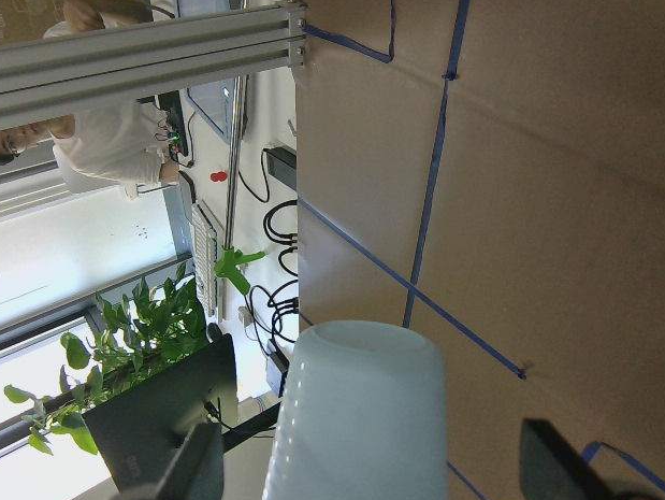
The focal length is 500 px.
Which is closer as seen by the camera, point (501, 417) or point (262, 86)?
point (501, 417)

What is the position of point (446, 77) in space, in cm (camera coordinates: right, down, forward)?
(10.0, -15.1, 44.0)

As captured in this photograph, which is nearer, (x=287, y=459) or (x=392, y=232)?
(x=287, y=459)

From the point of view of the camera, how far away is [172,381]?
3.340ft

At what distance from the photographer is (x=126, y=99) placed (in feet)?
1.576

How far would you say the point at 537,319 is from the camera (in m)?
0.462

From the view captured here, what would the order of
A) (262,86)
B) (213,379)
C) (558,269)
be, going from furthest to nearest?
(213,379)
(262,86)
(558,269)

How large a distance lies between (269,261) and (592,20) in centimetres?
84.9

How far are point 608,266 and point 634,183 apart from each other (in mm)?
70

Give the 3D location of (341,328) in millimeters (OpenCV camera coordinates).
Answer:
(3, 31, 195)

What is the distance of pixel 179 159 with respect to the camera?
130.8 cm

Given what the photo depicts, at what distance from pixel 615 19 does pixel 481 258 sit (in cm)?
23.3

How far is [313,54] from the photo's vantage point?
0.578 m

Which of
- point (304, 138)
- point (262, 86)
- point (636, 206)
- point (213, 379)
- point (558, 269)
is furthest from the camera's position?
point (213, 379)

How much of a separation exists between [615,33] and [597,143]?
2.87 inches

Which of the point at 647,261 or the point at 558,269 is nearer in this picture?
the point at 647,261

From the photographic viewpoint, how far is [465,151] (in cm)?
45.6

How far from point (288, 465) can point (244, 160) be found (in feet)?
2.907

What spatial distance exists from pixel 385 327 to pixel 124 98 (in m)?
0.398

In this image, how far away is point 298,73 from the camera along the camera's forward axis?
2.018 feet

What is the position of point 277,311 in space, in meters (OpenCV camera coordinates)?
(-0.108, 0.120, 0.980)

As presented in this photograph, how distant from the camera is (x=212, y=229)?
126.2 cm

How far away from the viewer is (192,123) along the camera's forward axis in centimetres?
115.5
